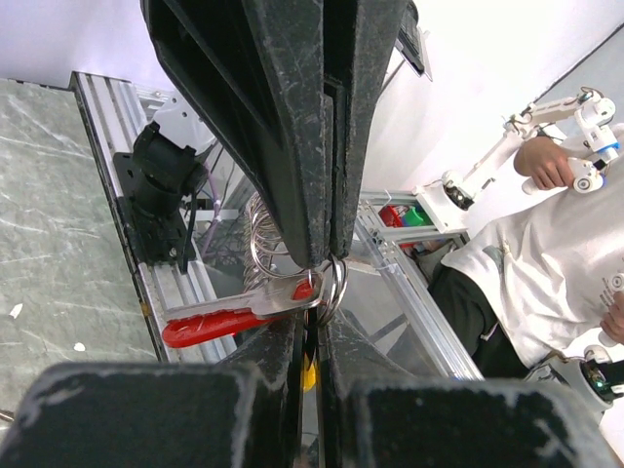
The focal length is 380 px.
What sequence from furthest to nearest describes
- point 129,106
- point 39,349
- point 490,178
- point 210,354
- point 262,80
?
1. point 490,178
2. point 129,106
3. point 210,354
4. point 39,349
5. point 262,80

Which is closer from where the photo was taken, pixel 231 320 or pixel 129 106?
pixel 231 320

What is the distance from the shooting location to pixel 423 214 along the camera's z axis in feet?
3.382

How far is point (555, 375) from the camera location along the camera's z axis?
2.808 feet

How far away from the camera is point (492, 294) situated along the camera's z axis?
36.31 inches

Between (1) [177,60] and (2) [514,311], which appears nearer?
(1) [177,60]

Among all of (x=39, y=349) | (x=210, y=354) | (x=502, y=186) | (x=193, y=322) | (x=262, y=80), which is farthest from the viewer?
(x=502, y=186)

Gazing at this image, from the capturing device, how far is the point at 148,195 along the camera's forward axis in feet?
1.665

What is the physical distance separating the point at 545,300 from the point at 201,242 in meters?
0.826

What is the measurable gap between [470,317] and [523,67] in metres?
1.407

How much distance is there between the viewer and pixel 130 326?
0.438 meters

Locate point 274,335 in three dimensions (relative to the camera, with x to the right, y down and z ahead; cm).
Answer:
(-0.9, 2.4, 9.0)

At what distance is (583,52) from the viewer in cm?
190.0

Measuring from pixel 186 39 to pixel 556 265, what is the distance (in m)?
1.030

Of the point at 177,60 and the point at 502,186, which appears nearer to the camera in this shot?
the point at 177,60

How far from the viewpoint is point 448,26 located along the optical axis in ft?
4.108

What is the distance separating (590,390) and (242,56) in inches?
40.27

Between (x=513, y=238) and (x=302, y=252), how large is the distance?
1038 millimetres

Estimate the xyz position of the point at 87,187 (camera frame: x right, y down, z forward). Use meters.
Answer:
(-0.305, -0.066, 0.516)

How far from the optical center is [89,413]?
31mm

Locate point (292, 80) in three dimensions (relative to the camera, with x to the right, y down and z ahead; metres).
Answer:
(-0.003, -0.029, 0.071)

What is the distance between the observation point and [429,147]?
73.87 inches

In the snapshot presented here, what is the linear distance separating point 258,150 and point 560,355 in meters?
1.084
